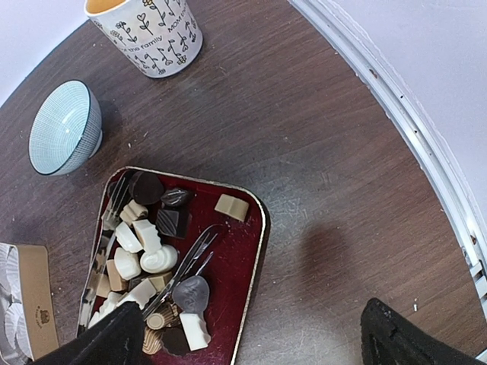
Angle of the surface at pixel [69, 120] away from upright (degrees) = 62
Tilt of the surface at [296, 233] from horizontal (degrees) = 0
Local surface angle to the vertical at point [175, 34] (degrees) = 2
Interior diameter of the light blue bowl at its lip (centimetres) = 10.5
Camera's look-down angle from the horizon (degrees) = 74
